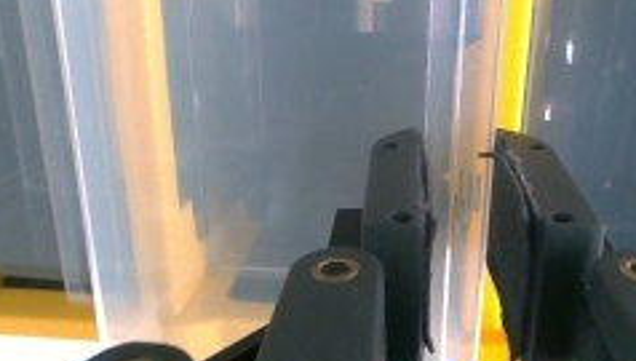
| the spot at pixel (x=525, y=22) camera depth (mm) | 138 |
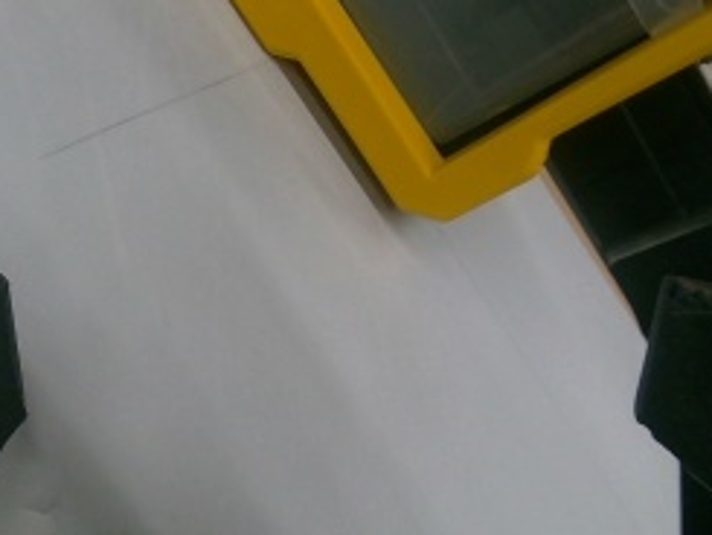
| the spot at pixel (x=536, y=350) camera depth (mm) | 273 |
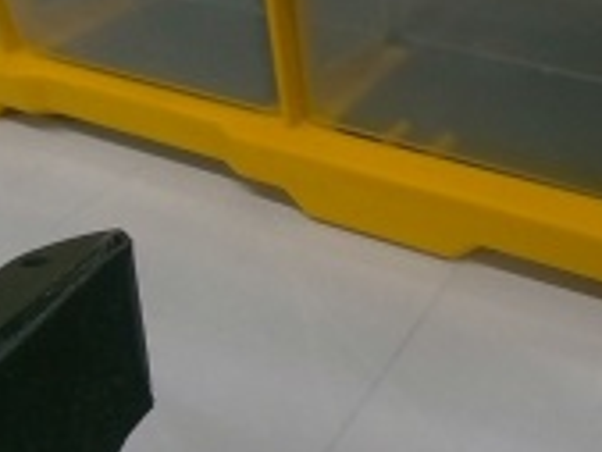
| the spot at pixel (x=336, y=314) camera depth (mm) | 209 |
